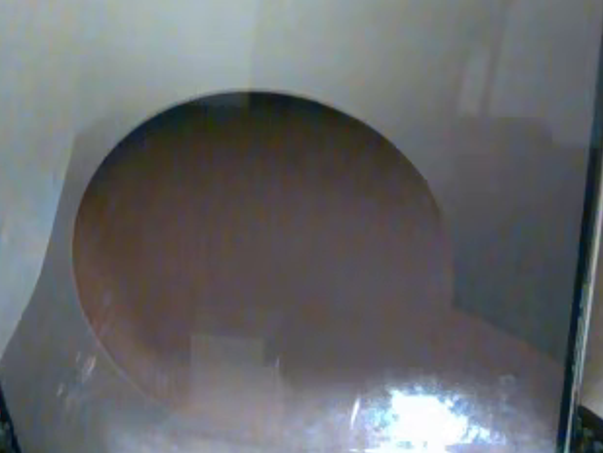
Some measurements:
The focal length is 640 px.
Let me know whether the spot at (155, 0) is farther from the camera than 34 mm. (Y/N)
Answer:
Y
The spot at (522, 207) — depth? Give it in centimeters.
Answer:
The camera is 7.7 cm from the spot at (522, 207).
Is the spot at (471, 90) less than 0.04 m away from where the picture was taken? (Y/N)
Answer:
N
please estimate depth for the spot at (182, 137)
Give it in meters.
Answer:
The spot at (182, 137) sits about 0.075 m away.
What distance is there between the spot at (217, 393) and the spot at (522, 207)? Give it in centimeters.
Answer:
Roughly 4.6 cm.
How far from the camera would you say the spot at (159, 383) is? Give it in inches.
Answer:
The depth is 3.4 in.
